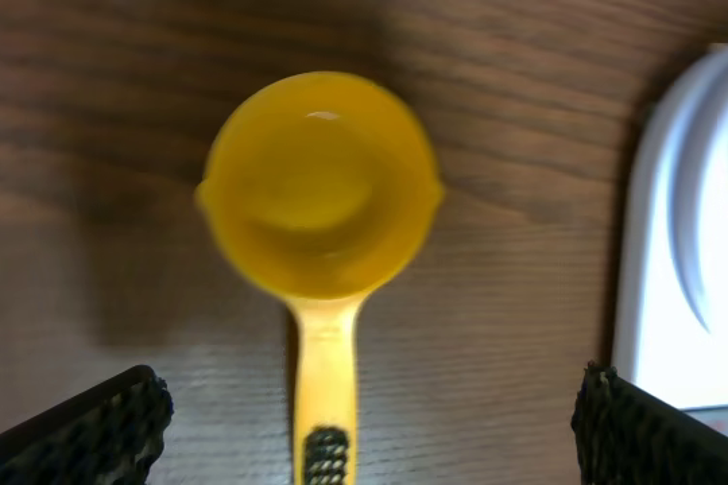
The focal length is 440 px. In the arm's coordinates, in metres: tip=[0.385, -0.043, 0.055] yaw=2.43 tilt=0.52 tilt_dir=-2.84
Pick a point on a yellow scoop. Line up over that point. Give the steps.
Yellow scoop: pixel (320, 194)
Going straight down, the gripper lands at: (332, 347)
Error right in the image ≈ -0.001 m
Error up in the image ≈ 0.049 m
Image right, in the arm's axes = (cos(yaw), sin(yaw)) = (cos(2.43), sin(2.43)) = (-0.757, 0.653)
Image up, in the arm's axes = (-sin(yaw), cos(yaw)) = (-0.653, -0.757)
Move = error right * image right + error up * image up = -0.001 * (-0.757, 0.653) + 0.049 * (-0.653, -0.757) = (-0.031, -0.038) m
Goal = tip + move = (0.385, -0.043) + (-0.031, -0.038) = (0.354, -0.081) m
Distance to move = sqrt((-0.031)^2 + (-0.038)^2) = 0.049 m
Lined up before moving (within 0.02 m)? 0.049 >= 0.02, so no
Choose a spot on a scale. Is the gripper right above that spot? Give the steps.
Scale: pixel (705, 352)
Going straight down, the gripper lands at: (332, 347)
Error right in the image ≈ 0.159 m
Error up in the image ≈ -0.012 m
Image right, in the arm's axes = (cos(yaw), sin(yaw)) = (cos(2.43), sin(2.43)) = (-0.757, 0.653)
Image up, in the arm's axes = (-sin(yaw), cos(yaw)) = (-0.653, -0.757)
Move = error right * image right + error up * image up = 0.159 * (-0.757, 0.653) + (-0.012) * (-0.653, -0.757) = (-0.113, 0.113) m
Goal = tip + move = (0.385, -0.043) + (-0.113, 0.113) = (0.272, 0.070) m
Distance to move = sqrt((-0.113)^2 + 0.113^2) = 0.160 m
Lined up (within 0.02 m)? 0.160 >= 0.02, so no
